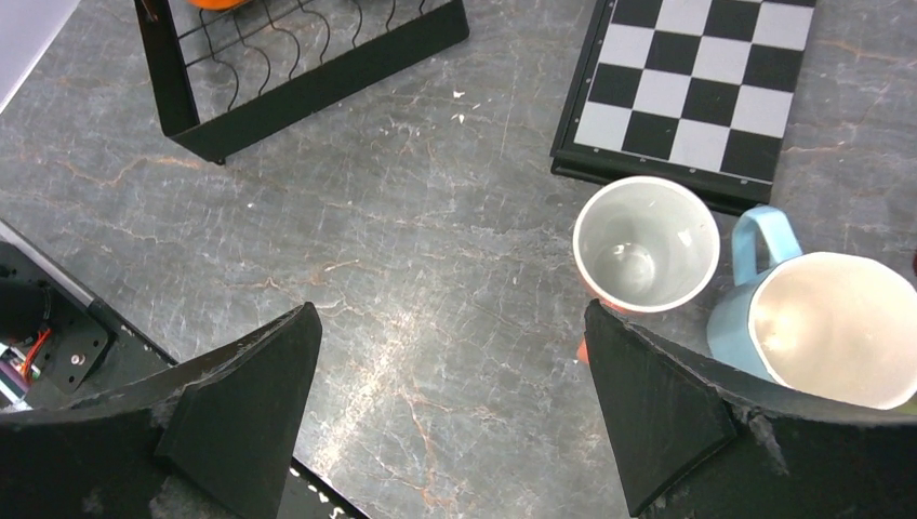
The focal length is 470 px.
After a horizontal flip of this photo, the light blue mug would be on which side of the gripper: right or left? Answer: Left
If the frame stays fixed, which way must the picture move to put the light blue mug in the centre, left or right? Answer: Left
